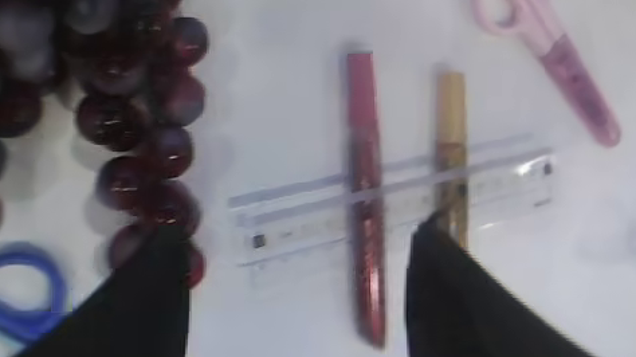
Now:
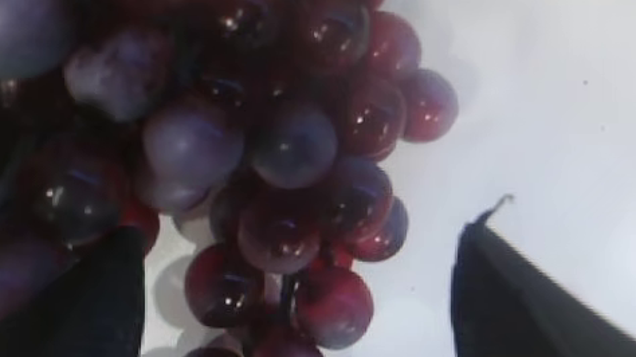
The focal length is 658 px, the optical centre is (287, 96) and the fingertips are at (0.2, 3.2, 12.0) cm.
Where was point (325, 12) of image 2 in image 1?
out of view
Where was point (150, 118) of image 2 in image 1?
out of view
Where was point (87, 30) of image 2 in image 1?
out of view
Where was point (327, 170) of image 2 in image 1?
[117, 9]
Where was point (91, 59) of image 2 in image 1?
out of view
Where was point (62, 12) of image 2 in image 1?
out of view
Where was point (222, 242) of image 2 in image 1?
[89, 94]
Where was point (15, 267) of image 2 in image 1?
out of view
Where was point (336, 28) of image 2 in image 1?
out of view
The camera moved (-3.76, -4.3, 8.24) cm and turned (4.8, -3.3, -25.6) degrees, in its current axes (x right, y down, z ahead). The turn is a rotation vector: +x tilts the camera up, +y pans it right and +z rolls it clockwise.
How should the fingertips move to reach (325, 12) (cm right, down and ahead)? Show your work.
In image 1: out of view, so can't triangulate
Estimated depth ≈ 13.2 cm
Right of the camera = (x - centre x) * depth / focal length = (325 - 287) * 13.2 / 658 = 0.8 cm
Down from the camera = (y - centre y) * depth / focal length = (12 - 96) * 13.2 / 658 = -1.7 cm
From the fingertips = (right, down, depth) - fingertips = (0.8, -1.7, 13.2) - (0.2, 3.2, 12.0) = (0.6, -4.9, 1.2) cm
Is that point where the fingertips would close? no
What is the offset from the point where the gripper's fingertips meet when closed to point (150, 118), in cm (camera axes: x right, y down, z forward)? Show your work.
In image 1: out of view, so can't triangulate
Estimated depth ≈ 11.5 cm
Right of the camera = (x - centre x) * depth / focal length = (150 - 287) * 11.5 / 658 = -2.4 cm
Down from the camera = (y - centre y) * depth / focal length = (118 - 96) * 11.5 / 658 = 0.4 cm
From the fingertips = (right, down, depth) - fingertips = (-2.4, 0.4, 11.5) - (0.2, 3.2, 12.0) = (-2.6, -2.8, -0.5) cm
Is that point where the fingertips would close? no
